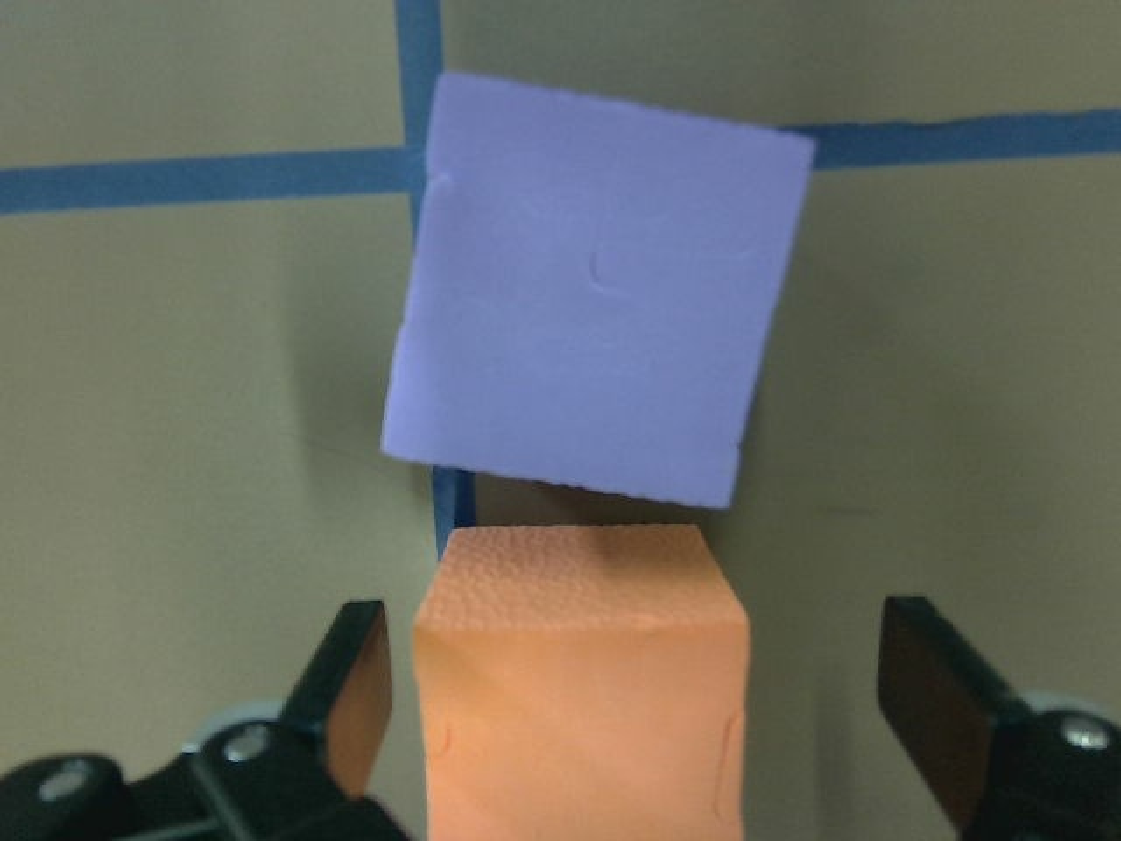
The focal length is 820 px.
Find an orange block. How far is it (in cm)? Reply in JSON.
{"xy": [582, 652], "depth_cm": 14.5}
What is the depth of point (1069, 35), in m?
0.187
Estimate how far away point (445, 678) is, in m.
0.146
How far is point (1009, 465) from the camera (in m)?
0.203
